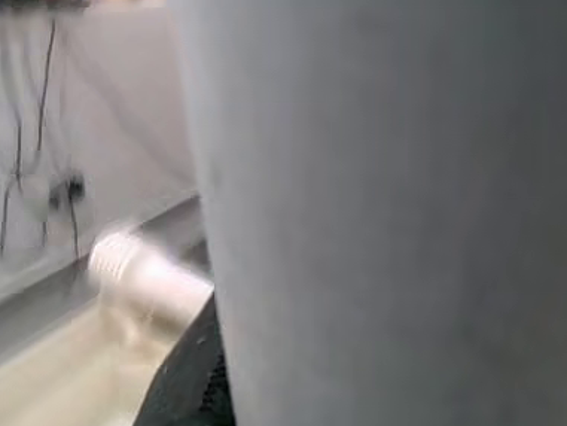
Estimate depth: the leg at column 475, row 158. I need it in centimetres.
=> 4.5 cm.
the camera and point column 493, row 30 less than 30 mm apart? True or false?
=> False.
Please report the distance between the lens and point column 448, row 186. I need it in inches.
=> 1.8 in.
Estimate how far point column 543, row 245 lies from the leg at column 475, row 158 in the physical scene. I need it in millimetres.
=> 9 mm.
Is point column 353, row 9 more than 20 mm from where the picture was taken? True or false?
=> True.
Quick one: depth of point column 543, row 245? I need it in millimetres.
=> 47 mm.
